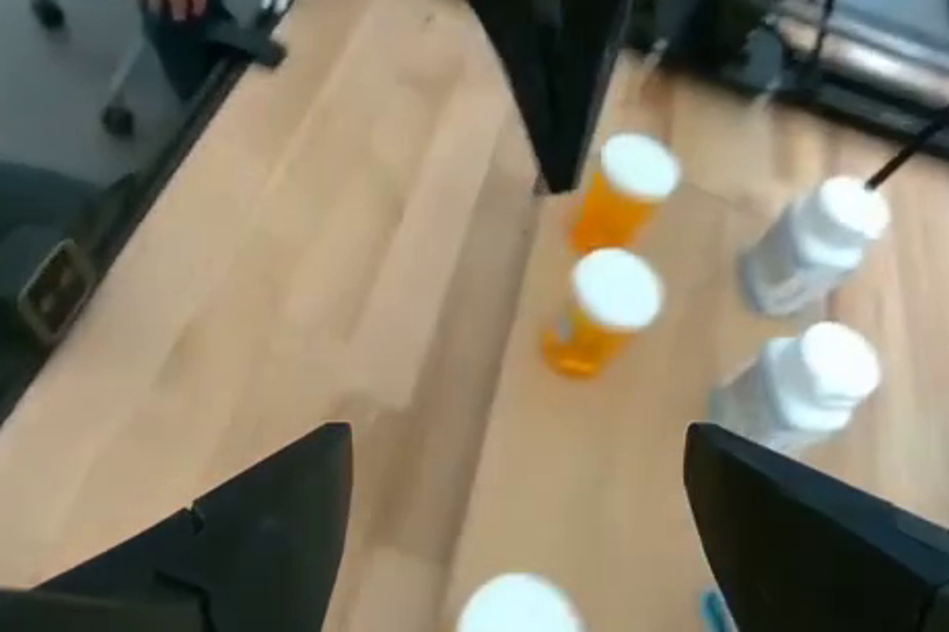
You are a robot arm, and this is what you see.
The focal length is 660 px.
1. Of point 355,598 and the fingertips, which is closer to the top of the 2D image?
the fingertips
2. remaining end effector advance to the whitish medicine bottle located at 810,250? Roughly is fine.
approximately 28 cm
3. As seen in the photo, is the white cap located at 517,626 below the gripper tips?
yes
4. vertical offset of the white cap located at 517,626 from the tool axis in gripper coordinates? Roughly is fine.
12 cm down
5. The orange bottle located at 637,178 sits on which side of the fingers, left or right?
right
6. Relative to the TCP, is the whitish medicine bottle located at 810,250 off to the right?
yes
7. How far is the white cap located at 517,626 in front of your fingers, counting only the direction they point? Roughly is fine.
approximately 9 cm
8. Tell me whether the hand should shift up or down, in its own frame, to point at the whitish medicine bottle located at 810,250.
down
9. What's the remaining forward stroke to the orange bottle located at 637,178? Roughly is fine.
approximately 28 cm
